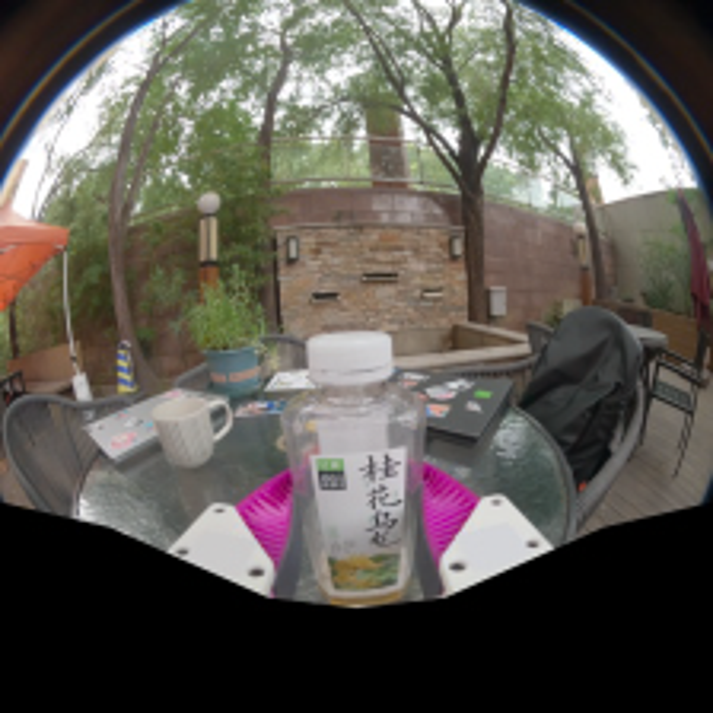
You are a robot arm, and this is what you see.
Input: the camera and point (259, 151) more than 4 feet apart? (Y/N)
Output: Y
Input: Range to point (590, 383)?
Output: 1.4 feet
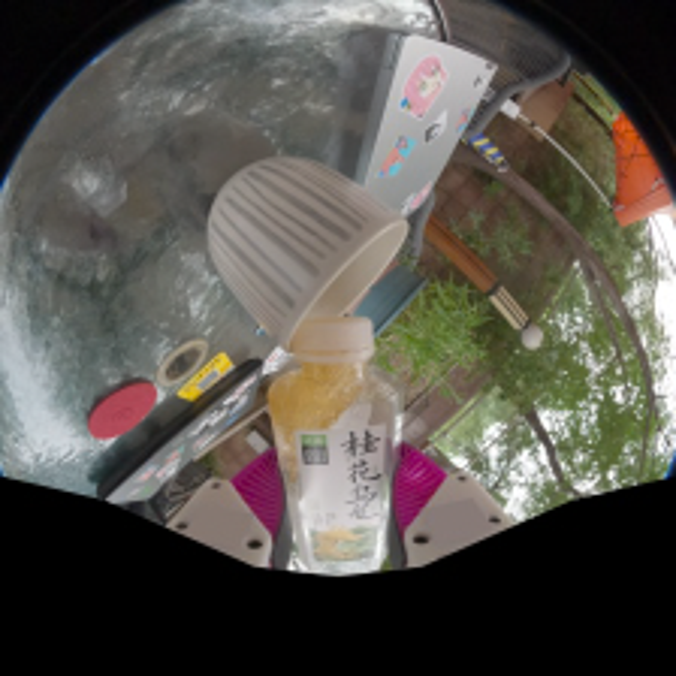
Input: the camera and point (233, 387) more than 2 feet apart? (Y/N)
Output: N
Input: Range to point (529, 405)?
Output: 8.0 feet
